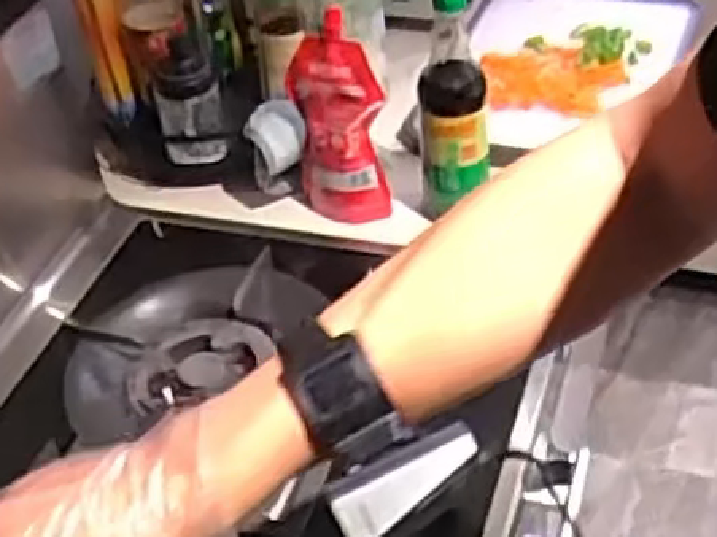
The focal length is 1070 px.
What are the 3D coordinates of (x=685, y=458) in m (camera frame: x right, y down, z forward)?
(0.574, 0.333, 1.860)

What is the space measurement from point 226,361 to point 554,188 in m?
0.514

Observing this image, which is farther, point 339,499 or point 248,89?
point 248,89

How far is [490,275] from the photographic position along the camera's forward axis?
0.449m

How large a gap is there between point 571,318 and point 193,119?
73.2 centimetres

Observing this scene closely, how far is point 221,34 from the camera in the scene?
123.6cm

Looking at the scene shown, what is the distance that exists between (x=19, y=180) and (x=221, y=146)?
0.231m

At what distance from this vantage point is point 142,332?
93.2cm

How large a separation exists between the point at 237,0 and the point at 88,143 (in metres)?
0.240

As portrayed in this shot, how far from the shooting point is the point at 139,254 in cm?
114.8

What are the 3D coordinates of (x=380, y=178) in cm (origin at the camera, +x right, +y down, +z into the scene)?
(2.2, -9.0, 106.3)

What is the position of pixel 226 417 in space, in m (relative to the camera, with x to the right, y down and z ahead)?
(-0.057, 0.064, 0.463)

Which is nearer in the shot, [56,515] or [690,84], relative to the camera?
[690,84]

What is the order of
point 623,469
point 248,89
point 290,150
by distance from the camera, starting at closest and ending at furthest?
1. point 290,150
2. point 248,89
3. point 623,469

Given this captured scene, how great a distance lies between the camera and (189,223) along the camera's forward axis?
3.778 feet

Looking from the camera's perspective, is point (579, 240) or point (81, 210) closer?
point (579, 240)

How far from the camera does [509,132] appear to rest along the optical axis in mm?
1171

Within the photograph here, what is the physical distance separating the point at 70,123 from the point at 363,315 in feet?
2.800

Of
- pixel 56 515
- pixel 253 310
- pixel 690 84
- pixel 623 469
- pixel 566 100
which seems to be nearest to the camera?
pixel 690 84

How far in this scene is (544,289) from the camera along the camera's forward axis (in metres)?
0.446

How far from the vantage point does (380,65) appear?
1.233 meters

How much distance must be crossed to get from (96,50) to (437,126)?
14.77 inches

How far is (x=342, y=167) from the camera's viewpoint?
1055 mm
